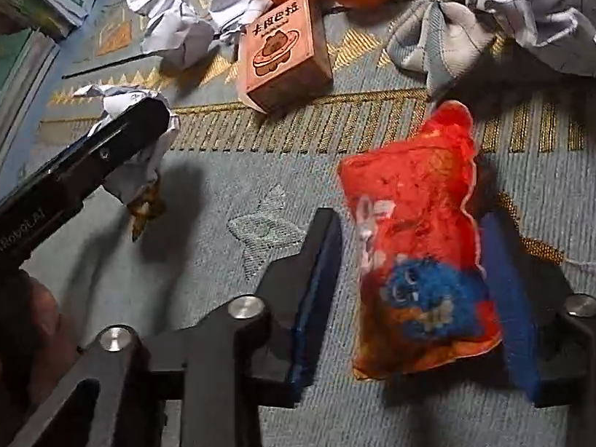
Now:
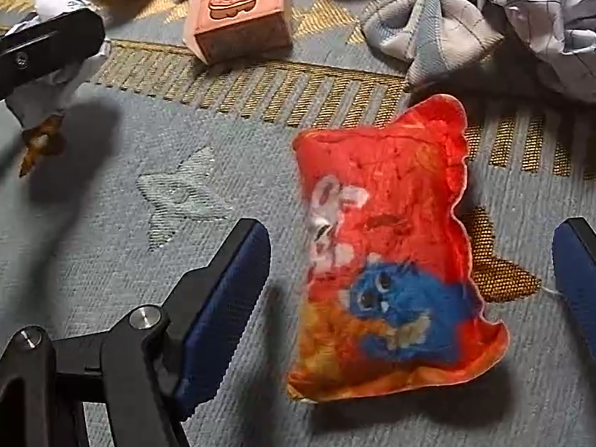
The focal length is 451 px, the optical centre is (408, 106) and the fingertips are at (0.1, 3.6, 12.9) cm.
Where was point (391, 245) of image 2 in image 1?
[414, 245]
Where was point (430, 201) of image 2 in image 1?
[445, 201]
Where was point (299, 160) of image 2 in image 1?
[343, 185]
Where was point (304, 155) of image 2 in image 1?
[345, 180]
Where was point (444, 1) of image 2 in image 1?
[446, 10]
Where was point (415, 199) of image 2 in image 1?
[432, 202]
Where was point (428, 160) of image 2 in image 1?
[442, 164]
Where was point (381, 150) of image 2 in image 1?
[402, 164]
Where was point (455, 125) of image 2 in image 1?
[465, 127]
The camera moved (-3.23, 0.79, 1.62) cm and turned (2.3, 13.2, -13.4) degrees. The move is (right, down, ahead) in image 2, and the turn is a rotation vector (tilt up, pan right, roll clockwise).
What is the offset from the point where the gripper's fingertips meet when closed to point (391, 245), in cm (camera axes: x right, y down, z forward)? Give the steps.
In image 1: (414, 245)
Lens distortion: small
Corrected for the turn = (414, 245) rotated by (-2.3, -13.2, 13.4) degrees = (272, 255)
Parallax in x = 272 - 391 = -119 px
Pixels from centre = 272 - 408 = -136 px
Depth = (focal length * move right - pixels from centre * move ahead) / parallax = (451 * (-3.23) - (-136) * 1.62) / (-119) = (-1456.73 - (-220.32)) / (-119) = -1236.41 / (-119) = 10.4 cm
Right of the camera = (x - centre x) * depth / focal length = (391 - 408) * 10.4 / 451 = -0.4 cm
Down from the camera = (y - centre y) * depth / focal length = (245 - 106) * 10.4 / 451 = 3.2 cm
Offset = (right, down, depth) - fingertips = (-0.4, 3.2, 10.4) - (0.1, 3.6, 12.9) = (-0.5, -0.4, -2.5) cm
Between the fingers? yes
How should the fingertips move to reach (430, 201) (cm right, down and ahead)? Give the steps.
In image 1: (445, 201)
Lens distortion: small
Corrected for the turn = (445, 201) rotated by (-2.3, -13.2, 13.4) degrees = (315, 215)
Parallax in x = 315 - 430 = -115 px
Pixels from centre = 315 - 408 = -93 px
Depth = (focal length * move right - pixels from centre * move ahead) / parallax = (451 * (-3.23) - (-93) * 1.62) / (-115) = (-1456.73 - (-150.66)) / (-115) = -1306.07 / (-115) = 11.4 cm
Right of the camera = (x - centre x) * depth / focal length = (430 - 408) * 11.4 / 451 = 0.6 cm
Down from the camera = (y - centre y) * depth / focal length = (201 - 106) * 11.4 / 451 = 2.4 cm
Offset = (right, down, depth) - fingertips = (0.6, 2.4, 11.4) - (0.1, 3.6, 12.9) = (0.5, -1.2, -1.5) cm
Between the fingers? maybe
